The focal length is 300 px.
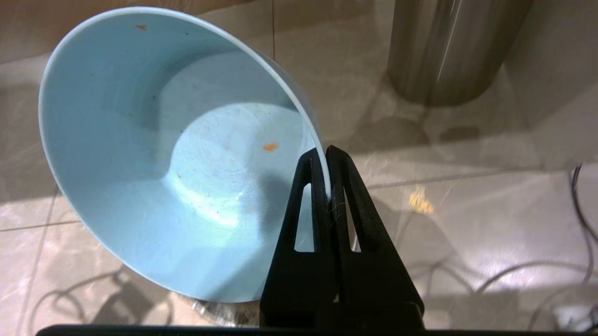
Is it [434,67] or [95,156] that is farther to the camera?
[434,67]

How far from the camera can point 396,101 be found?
2.236ft

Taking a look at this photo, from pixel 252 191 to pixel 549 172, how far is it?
61.0 centimetres

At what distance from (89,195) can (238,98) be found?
3.59 inches

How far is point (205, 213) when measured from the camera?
0.192 meters

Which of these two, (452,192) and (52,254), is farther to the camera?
(52,254)

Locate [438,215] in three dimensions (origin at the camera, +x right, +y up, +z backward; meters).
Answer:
(0.262, -0.085, -0.567)

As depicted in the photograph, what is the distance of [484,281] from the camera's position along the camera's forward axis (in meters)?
0.512

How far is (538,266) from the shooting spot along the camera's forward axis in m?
0.501

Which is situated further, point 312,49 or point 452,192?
point 312,49

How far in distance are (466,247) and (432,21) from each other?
1.280 feet

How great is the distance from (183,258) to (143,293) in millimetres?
590

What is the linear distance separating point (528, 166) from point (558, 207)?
8.6 cm

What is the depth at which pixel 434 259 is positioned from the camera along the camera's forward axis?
21.34 inches

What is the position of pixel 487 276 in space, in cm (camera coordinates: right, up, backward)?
(32.4, -18.3, -51.3)

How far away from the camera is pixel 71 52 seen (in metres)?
0.116

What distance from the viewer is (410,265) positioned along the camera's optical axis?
21.53 inches

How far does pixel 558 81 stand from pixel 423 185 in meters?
0.272

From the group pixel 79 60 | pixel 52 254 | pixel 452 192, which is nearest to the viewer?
pixel 79 60

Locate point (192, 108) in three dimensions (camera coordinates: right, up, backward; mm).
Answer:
(-59, 35, -165)

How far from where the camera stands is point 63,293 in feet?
2.240

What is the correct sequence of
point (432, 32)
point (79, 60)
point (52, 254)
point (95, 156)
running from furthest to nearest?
point (52, 254), point (432, 32), point (95, 156), point (79, 60)

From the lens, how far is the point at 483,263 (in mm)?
521
